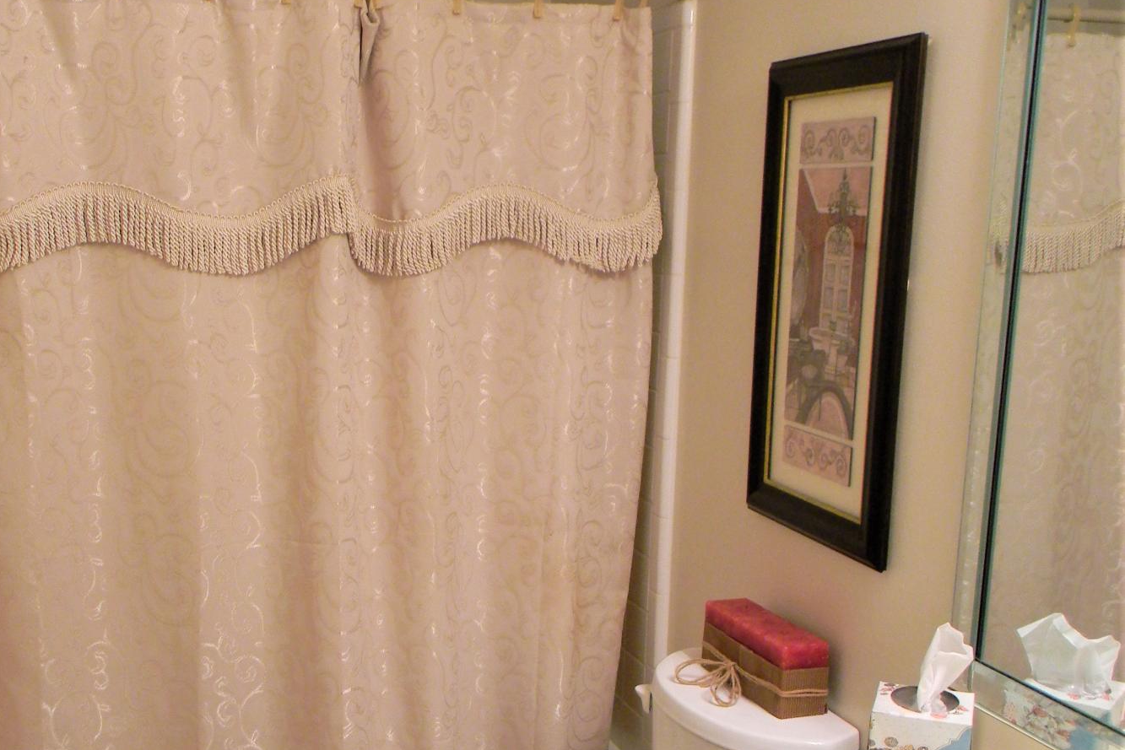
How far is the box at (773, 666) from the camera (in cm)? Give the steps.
Opposite edges: (703, 627), (828, 694)
Real span ~ 22.2 cm
Span in the image = sqrt((828 - 703)**2 + (694 - 627)**2) = 142 px
Focal length ~ 1360 px
Distance from the camera = focal length * real span / span in the image = 1360 * 22.2 / 142 = 212.6 cm
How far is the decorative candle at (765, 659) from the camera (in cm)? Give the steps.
Opposite edges: (703, 628), (828, 693)
Real span ~ 22.1 cm
Span in the image = sqrt((828 - 703)**2 + (693 - 628)**2) = 141 px
Distance from the camera = focal length * real span / span in the image = 1360 * 22.1 / 141 = 213.2 cm
